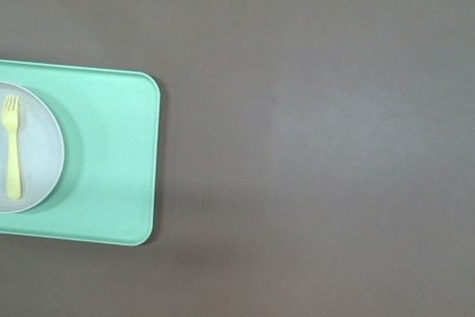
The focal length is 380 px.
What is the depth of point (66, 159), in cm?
59.1
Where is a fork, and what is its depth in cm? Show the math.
Location: (11, 105)
Opposite edges: (9, 95), (12, 198)
Size in pixels = √((12 - 9)² + (198 - 95)²) = 103 px
Real size ≈ 15.9 cm
Depth = focal length × real size / size in pixels = 380 × 15.9 / 103 = 58.7 cm
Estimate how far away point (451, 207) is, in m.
0.58
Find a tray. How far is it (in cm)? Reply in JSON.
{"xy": [104, 108], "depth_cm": 57.8}
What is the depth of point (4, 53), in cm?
57.4
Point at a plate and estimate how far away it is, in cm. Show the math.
Location: (41, 144)
Opposite edges: (6, 83), (6, 212)
Size in pixels = 212 - 83 = 129 px
Real size ≈ 20.0 cm
Depth = focal length × real size / size in pixels = 380 × 20.0 / 129 = 58.9 cm
